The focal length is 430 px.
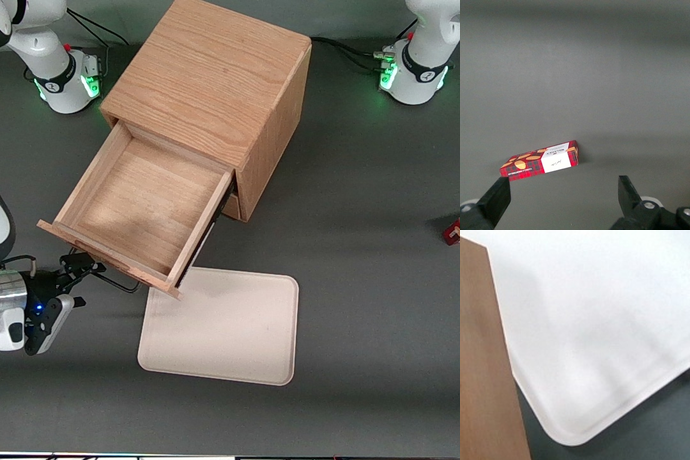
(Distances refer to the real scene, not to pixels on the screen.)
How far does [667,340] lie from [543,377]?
4.95 inches

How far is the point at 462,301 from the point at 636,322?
0.193 m

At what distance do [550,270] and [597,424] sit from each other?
156 mm

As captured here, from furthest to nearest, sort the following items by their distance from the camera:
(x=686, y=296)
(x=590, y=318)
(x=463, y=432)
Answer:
(x=590, y=318) > (x=686, y=296) > (x=463, y=432)

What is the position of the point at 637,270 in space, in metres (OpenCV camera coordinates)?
(0.054, -0.064, 0.383)

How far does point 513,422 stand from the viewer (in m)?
0.231

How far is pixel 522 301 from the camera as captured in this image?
0.438m

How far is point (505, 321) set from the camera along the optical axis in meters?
0.446

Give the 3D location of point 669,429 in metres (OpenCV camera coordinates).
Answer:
(0.080, 0.072, 0.362)

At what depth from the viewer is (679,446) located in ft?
1.173

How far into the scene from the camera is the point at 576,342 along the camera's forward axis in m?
0.407

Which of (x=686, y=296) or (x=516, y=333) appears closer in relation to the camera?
(x=686, y=296)

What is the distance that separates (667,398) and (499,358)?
0.585 ft

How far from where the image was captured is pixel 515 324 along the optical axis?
440mm

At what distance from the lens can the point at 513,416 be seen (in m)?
0.233

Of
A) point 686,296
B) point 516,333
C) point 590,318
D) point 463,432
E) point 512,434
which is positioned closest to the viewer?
point 463,432

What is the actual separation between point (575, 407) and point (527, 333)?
0.295 feet

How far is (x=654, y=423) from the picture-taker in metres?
0.368

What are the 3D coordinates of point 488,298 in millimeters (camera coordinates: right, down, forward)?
(-50, -26, 246)

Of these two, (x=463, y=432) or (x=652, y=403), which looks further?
(x=652, y=403)

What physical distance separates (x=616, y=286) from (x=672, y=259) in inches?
2.11

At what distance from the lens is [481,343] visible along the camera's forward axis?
22.7 cm
